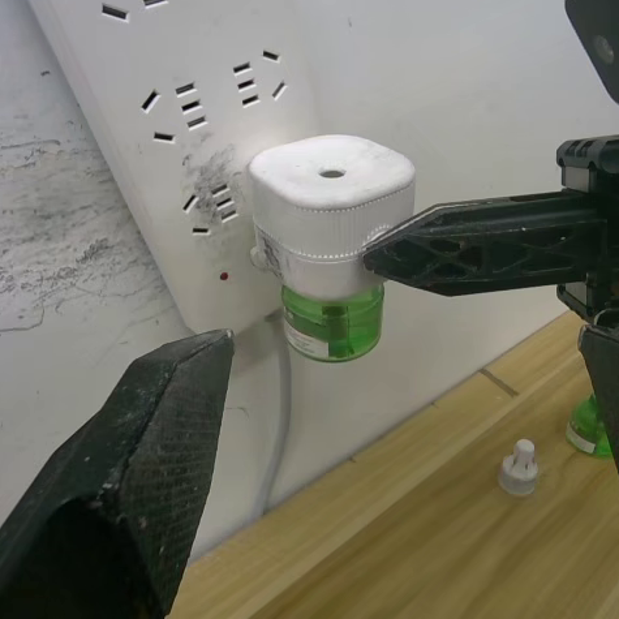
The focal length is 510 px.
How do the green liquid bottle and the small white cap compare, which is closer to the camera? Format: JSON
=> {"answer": "green liquid bottle"}
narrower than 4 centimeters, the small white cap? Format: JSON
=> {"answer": true}
